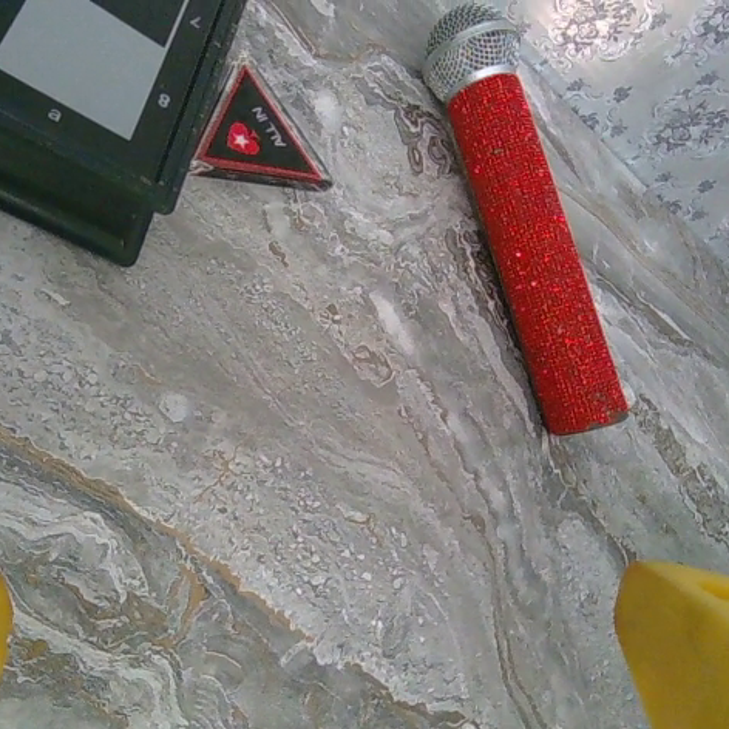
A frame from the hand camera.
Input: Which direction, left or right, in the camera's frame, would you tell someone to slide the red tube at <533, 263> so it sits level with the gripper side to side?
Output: Left
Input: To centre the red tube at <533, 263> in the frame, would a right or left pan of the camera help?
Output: Right
